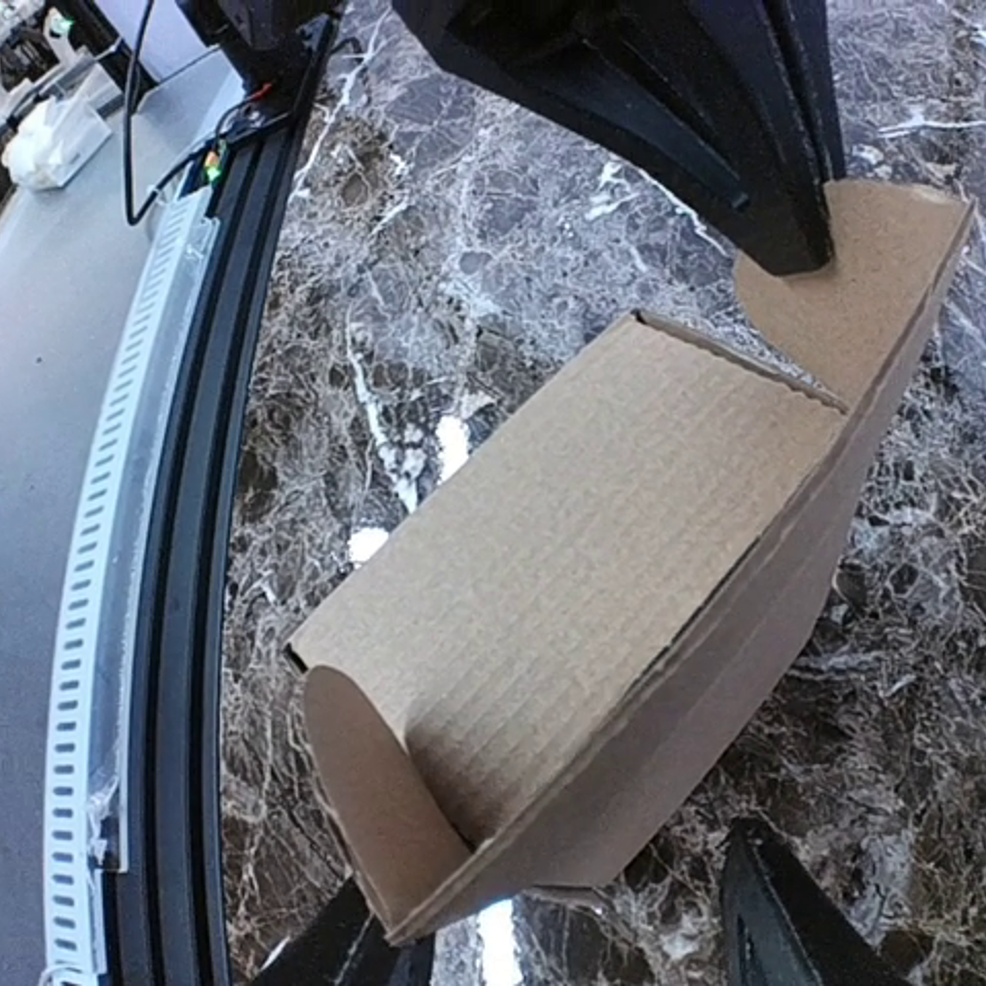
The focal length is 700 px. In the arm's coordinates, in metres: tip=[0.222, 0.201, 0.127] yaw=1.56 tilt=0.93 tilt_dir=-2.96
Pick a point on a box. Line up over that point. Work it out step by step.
Box: at (565, 635)
Going straight down, the gripper lands at: (678, 832)
Gap right in the picture ~ -0.004 m
Gap up in the picture ~ 0.035 m
Picture right, in the arm's axes = (cos(yaw), sin(yaw)) = (cos(1.56), sin(1.56)) = (0.011, 1.000)
Picture up, in the arm's axes = (-sin(yaw), cos(yaw)) = (-1.000, 0.011)
Move = gap right * picture right + gap up * picture up = -0.004 * (0.011, 1.000) + 0.035 * (-1.000, 0.011) = (-0.035, -0.004) m
Goal = tip + move = (0.222, 0.201) + (-0.035, -0.004) = (0.187, 0.197) m
Length of the move = sqrt((-0.035)**2 + (-0.004)**2) = 0.035 m
Lined up before moving (within 0.02 m)? 0.035 >= 0.02, so no
